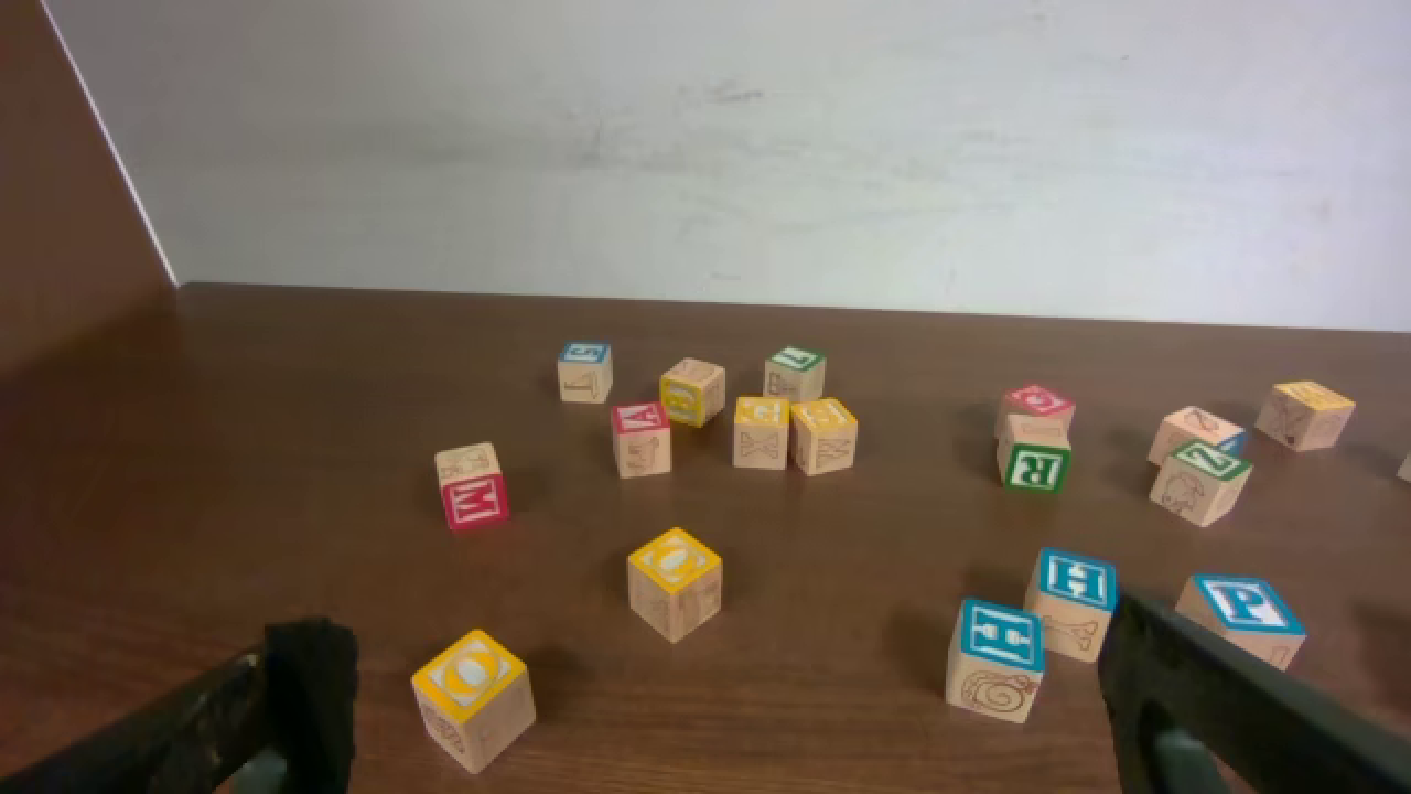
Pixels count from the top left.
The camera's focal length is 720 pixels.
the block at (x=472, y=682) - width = 4.1 centimetres
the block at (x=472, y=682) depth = 25.4 centimetres
